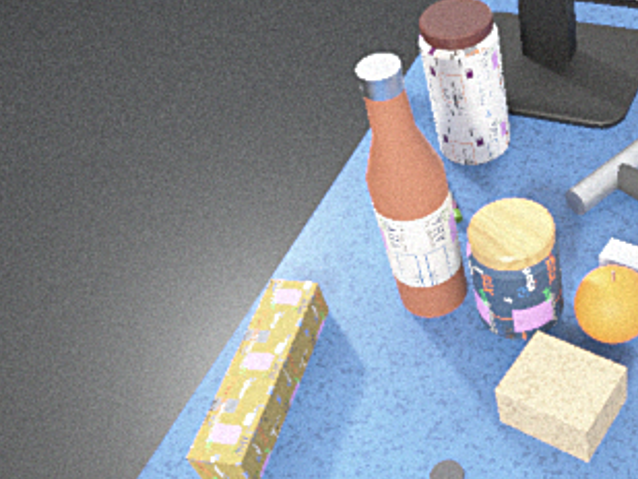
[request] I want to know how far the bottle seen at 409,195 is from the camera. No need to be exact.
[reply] Approx. 635 mm.
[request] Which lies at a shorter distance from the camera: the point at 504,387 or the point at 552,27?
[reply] The point at 504,387.
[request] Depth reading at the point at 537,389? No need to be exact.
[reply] Approx. 599 mm.
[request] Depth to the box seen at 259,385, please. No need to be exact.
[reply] Approx. 679 mm.
